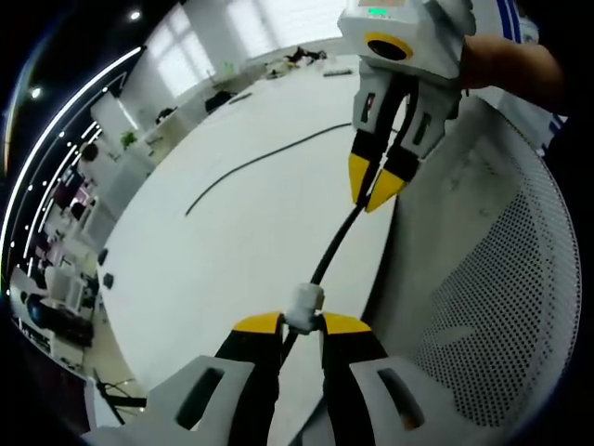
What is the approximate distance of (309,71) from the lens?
1.061 metres

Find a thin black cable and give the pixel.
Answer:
[337,243]

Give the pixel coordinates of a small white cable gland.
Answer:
(303, 305)

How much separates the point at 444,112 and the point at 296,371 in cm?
32.4

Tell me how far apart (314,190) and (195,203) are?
0.345 m

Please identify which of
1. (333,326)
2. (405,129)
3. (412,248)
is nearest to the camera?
(333,326)

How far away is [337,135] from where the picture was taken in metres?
0.481

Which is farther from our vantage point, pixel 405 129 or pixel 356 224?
pixel 356 224

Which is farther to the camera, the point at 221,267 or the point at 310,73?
the point at 310,73

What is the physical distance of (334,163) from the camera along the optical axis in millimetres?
422

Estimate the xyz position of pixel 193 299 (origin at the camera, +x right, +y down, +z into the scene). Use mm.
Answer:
(-211, 149, 329)

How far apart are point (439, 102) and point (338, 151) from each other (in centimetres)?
36.3

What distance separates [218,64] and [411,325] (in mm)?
3428

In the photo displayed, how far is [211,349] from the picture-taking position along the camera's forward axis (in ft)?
0.862

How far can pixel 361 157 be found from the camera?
0.500ft

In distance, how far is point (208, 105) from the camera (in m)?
1.240

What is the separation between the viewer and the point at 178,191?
58.3 centimetres

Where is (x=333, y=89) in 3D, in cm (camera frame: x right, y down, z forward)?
(14.8, -59.0, 70.3)

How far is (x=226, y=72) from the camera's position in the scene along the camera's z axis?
2124 millimetres
